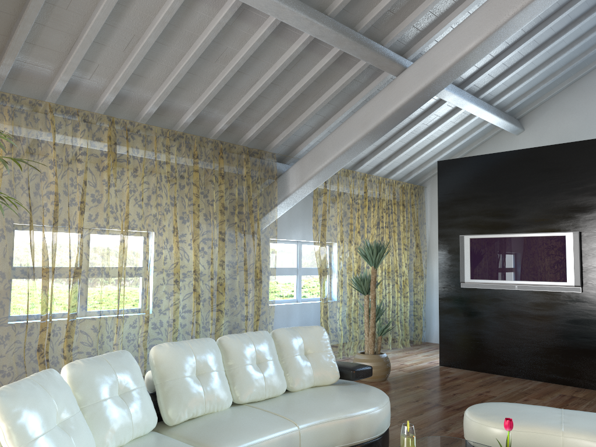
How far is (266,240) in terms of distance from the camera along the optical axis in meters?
11.6

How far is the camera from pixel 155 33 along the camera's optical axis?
161 inches

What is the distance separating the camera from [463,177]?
643 centimetres

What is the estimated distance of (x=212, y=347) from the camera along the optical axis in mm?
3112

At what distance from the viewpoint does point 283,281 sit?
24.9ft

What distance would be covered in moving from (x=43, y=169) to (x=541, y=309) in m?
8.51

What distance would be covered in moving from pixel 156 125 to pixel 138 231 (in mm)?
4930

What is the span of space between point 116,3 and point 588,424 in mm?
4166

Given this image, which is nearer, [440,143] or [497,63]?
[497,63]

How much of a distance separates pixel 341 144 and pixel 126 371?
376 centimetres

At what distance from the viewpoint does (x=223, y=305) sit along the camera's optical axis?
13129 mm

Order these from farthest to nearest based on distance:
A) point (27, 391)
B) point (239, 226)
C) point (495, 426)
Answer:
1. point (239, 226)
2. point (495, 426)
3. point (27, 391)

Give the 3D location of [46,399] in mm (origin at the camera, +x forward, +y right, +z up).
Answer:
(2050, -998, -699)

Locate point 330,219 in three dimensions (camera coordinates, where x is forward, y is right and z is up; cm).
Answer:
(1305, 82, 10)

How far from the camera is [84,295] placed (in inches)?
363

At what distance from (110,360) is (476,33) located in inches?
162

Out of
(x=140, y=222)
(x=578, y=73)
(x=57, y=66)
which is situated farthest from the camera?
(x=140, y=222)

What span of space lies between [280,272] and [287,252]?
0.33 meters

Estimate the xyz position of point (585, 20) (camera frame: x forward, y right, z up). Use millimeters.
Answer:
(5869, 3273, 2307)

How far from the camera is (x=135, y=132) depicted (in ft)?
32.7

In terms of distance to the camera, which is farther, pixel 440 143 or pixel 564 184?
pixel 440 143

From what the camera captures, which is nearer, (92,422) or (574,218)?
(92,422)

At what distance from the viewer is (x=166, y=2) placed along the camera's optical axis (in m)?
3.93
